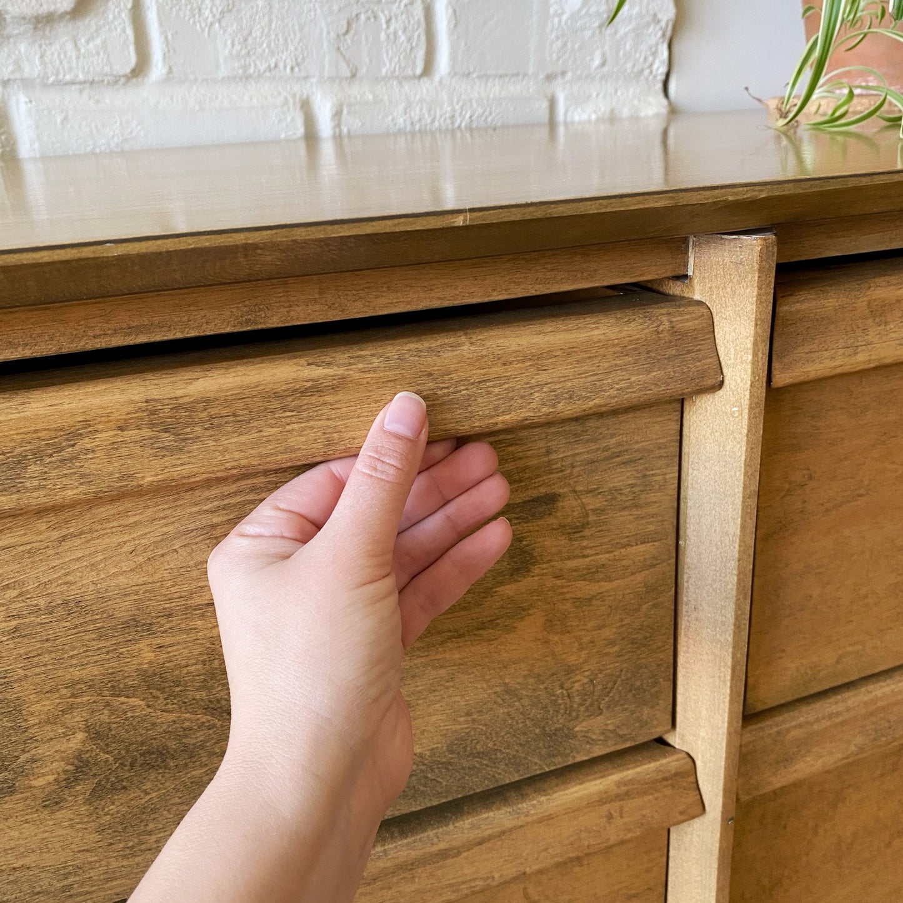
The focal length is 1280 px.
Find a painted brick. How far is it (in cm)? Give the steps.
Location: (154, 117)
Endpoints: (22, 125), (300, 111)
Apparent size = sqrt((300 - 22)^2 + (125 - 111)^2) = 278 px
Actual size ≈ 19.5 cm
Depth = focal length * actual size / apparent size = 1280 * 19.5 / 278 = 89.8 cm
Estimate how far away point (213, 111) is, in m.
0.910
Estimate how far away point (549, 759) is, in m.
0.636
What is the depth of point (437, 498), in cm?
58.2
